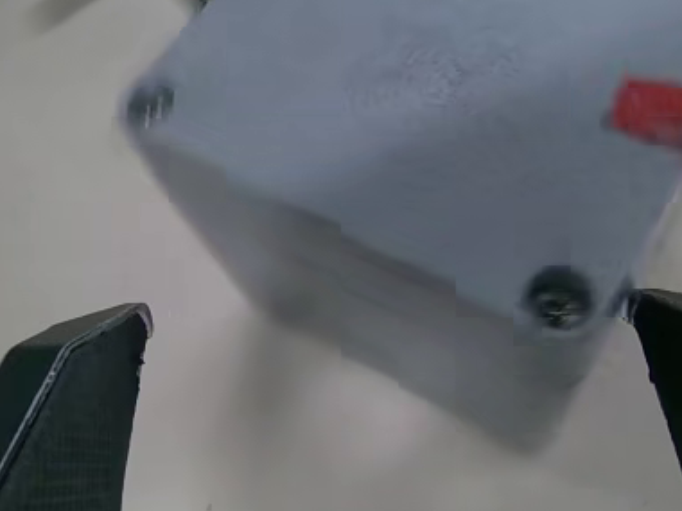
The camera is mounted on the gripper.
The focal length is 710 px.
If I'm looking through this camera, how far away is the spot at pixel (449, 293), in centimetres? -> 9 cm.
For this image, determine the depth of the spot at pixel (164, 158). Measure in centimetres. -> 10 cm.
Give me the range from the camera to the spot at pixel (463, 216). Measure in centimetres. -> 9 cm.
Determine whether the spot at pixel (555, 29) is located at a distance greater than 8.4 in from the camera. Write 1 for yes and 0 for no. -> 0
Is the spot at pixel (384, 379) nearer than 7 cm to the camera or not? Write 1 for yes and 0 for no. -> 0
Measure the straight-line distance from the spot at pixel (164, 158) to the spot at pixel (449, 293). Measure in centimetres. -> 5 cm.
